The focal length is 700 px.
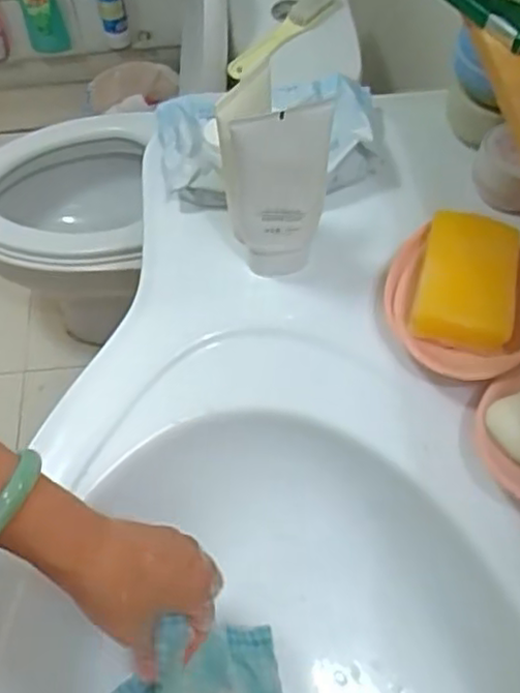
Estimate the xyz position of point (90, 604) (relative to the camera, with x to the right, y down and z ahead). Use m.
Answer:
(-0.102, 0.152, 0.429)

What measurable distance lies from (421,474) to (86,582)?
253 mm

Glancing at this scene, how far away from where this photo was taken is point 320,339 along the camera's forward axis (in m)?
0.58

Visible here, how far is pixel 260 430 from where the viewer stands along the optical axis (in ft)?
1.84

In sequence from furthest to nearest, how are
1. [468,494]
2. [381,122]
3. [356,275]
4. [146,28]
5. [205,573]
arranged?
[146,28] → [381,122] → [356,275] → [468,494] → [205,573]

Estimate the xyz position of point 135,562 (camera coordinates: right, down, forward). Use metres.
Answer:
(-0.076, 0.129, 0.436)

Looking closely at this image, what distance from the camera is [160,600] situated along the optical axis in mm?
440

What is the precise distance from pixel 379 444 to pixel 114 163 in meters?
0.95

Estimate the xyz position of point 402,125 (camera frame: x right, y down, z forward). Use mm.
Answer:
(141, -219, 678)

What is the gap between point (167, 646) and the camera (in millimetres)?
482

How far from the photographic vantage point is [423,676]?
0.56 m

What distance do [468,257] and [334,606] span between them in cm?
29.1

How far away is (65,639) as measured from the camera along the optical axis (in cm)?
51.4

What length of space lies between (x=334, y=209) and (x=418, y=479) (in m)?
0.24

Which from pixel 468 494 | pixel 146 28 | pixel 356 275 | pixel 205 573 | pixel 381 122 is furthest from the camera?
pixel 146 28

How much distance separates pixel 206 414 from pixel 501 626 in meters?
0.26

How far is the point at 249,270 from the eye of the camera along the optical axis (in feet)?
1.98

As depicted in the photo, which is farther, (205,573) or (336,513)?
(336,513)

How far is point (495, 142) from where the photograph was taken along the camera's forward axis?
2.018 ft

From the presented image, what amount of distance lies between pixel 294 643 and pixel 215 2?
32.64 inches

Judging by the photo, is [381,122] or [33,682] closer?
[33,682]

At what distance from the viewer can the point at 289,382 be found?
56.0 cm

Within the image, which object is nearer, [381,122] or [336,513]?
[336,513]
